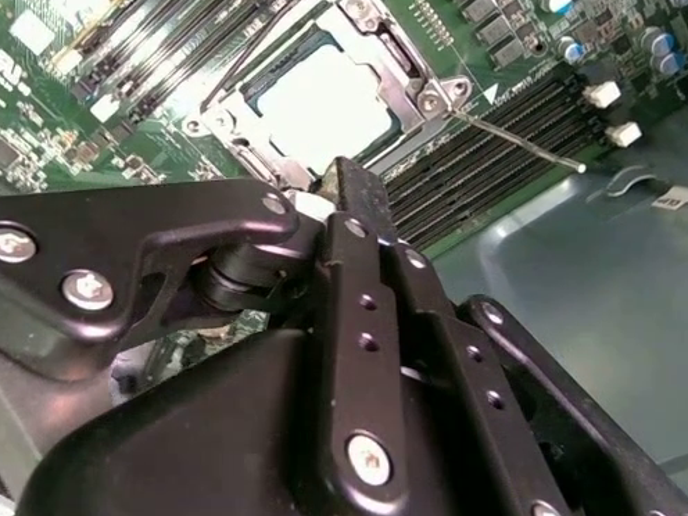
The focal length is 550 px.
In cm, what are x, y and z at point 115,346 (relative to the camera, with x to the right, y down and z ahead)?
(-3.0, 1.2, 7.2)

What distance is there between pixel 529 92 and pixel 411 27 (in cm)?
5.4

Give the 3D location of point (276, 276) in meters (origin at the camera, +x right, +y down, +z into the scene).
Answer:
(-0.014, 0.004, 0.112)

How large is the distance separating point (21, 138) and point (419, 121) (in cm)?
16.9

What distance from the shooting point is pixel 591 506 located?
9.4 cm

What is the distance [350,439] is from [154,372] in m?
0.277

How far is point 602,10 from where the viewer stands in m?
0.206

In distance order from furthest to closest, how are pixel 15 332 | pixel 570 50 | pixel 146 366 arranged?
pixel 146 366, pixel 570 50, pixel 15 332

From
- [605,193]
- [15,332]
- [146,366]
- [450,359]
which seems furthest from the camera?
[146,366]

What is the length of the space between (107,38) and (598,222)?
204 mm

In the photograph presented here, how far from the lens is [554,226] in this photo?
0.779 ft

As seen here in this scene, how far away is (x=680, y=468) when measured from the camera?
0.484 feet

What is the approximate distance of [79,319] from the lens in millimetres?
66

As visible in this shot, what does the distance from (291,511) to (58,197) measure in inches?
2.26

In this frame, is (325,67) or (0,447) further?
(325,67)

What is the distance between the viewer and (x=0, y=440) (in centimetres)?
6.7

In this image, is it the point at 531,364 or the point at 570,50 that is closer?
the point at 531,364

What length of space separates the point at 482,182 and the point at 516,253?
3.4 cm

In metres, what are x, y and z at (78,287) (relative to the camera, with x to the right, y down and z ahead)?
(-0.035, 0.004, 0.070)

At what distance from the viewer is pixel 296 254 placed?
11.2cm

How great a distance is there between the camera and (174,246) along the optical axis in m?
0.090

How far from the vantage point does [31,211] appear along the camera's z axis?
0.252ft

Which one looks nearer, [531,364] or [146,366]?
[531,364]
